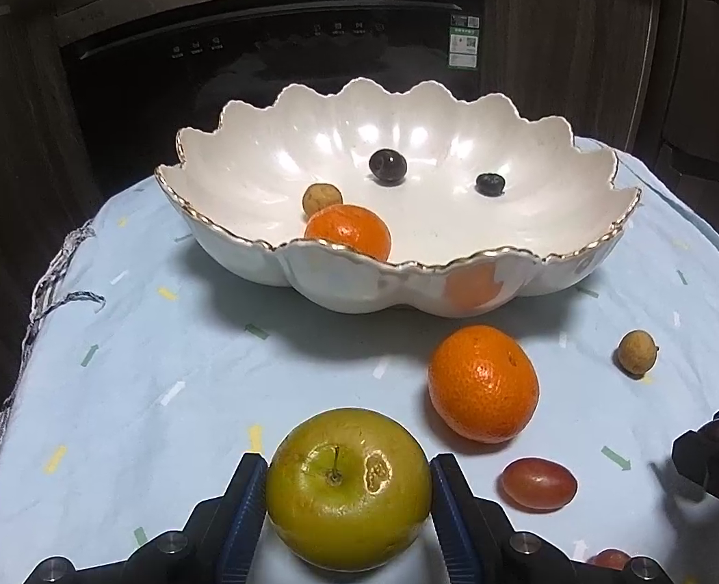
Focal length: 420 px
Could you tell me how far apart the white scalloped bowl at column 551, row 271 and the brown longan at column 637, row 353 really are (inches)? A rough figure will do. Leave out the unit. 3
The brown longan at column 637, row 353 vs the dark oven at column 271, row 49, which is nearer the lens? brown longan
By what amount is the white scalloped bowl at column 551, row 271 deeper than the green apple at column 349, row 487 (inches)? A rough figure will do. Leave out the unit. 3
